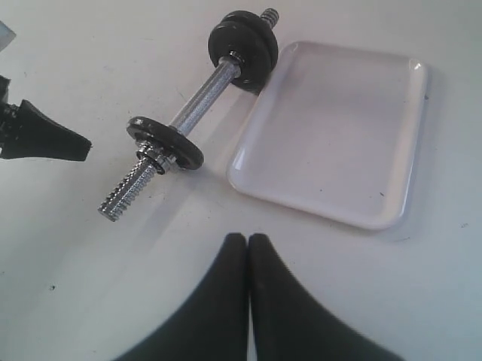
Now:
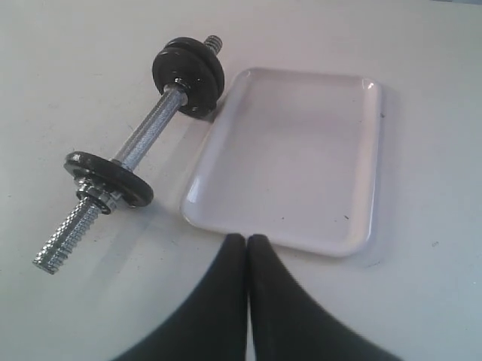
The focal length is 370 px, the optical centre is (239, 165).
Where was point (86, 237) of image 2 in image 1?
[142, 192]
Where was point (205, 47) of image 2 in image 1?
[262, 21]
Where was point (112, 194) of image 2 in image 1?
[168, 157]
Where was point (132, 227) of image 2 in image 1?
[183, 187]
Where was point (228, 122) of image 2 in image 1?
[274, 95]
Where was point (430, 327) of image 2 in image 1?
[452, 300]
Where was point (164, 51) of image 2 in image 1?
[222, 25]
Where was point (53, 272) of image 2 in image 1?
[114, 220]
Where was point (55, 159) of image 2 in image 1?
[112, 119]
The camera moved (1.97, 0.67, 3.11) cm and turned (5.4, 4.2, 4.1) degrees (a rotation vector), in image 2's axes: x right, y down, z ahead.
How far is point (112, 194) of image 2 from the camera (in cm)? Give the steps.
Same point in image 1: (168, 157)
Lens distortion: small
Without the rotation = (168, 157) rotated by (-5.4, -4.2, -4.1) degrees = (140, 198)
Disparity in x = 140 - 112 = 28 px
Pixels from centre = 140 - 239 = -99 px
Depth = (focal length * move right - pixels from centre * move ahead) / disparity = (370 * 1.97 - (-99) * 3.11) / 28 = (728.9 - (-307.89)) / 28 = 1036.79 / 28 = 37.0 cm
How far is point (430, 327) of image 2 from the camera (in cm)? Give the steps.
Same point in image 1: (452, 300)
Lens distortion: small
Without the rotation = (452, 300) rotated by (-5.4, -4.2, -4.1) degrees = (434, 320)
Disparity in y = 320 - 327 = -7 px, too small to triangulate
Depth ≈ 32.1 cm
